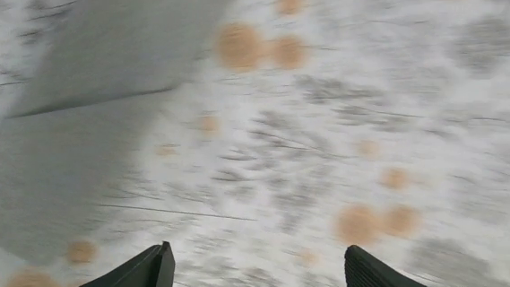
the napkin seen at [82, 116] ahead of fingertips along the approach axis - 6.4 in
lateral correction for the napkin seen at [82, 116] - Left
